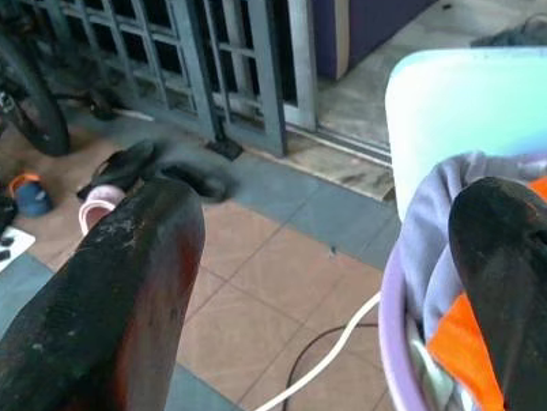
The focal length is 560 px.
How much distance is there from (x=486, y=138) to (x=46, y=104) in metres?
1.103

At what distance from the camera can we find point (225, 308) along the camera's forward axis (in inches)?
41.18

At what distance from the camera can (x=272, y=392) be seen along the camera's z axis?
0.922 meters

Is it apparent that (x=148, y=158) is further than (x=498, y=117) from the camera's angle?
Yes

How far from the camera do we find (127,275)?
0.069 metres

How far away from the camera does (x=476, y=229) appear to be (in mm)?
95

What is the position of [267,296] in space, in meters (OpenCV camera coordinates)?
(-0.011, 0.171, 1.051)

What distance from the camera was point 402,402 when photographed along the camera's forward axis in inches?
10.93

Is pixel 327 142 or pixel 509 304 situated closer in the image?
pixel 509 304

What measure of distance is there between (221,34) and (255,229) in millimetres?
459

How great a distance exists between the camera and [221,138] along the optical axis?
4.533ft

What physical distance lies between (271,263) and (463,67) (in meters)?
0.732

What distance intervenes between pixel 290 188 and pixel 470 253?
114.2cm

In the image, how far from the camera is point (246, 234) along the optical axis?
1163mm

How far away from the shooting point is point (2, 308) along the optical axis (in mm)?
1115

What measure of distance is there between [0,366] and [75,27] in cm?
164.5

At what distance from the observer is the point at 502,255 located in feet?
0.275

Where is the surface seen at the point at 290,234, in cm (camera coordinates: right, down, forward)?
(3.5, 6.0, 114.5)

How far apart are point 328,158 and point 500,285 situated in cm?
121.7

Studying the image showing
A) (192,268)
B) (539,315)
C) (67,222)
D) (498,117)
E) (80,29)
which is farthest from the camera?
(80,29)

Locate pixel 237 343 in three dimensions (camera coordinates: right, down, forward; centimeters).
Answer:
(-6.4, 24.5, 99.2)

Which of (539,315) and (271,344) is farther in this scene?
(271,344)

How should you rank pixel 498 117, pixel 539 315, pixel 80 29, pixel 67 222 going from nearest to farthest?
pixel 539 315
pixel 498 117
pixel 67 222
pixel 80 29
